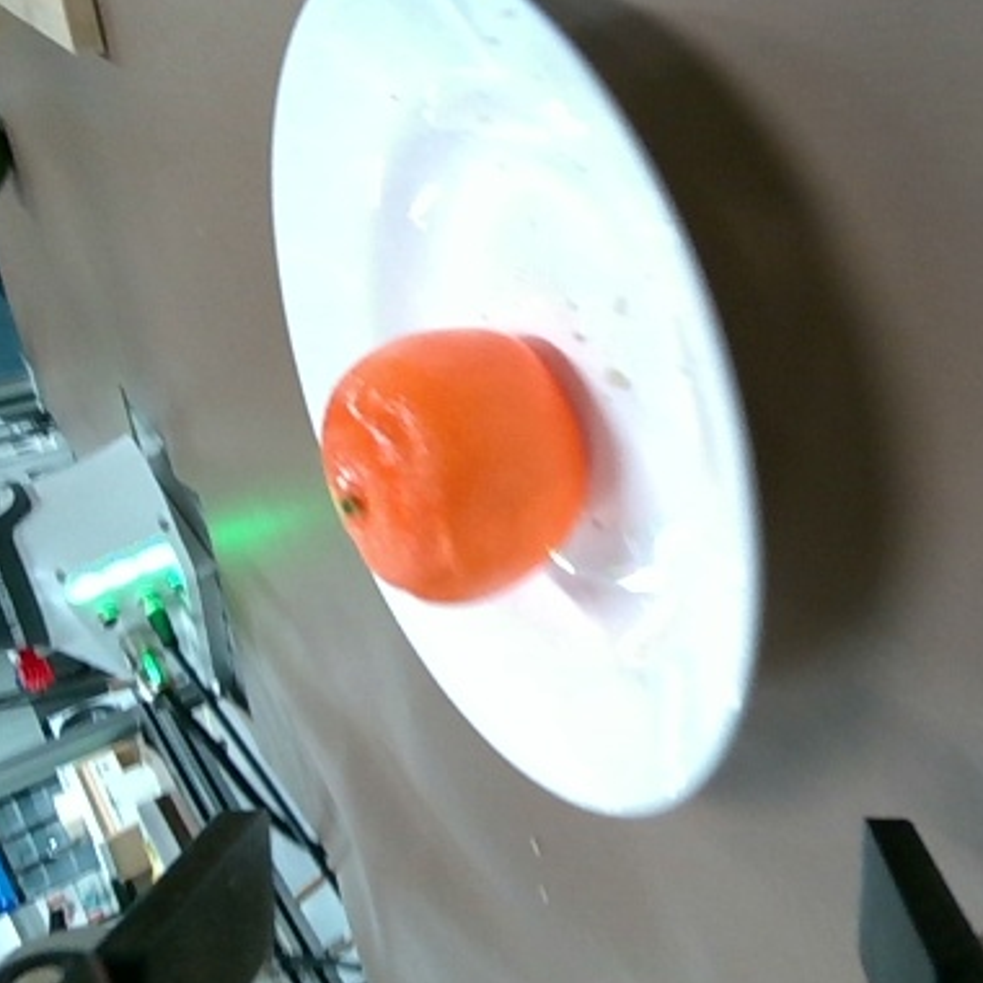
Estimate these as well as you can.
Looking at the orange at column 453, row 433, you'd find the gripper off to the right in this shot.
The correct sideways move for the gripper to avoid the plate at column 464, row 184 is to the right.
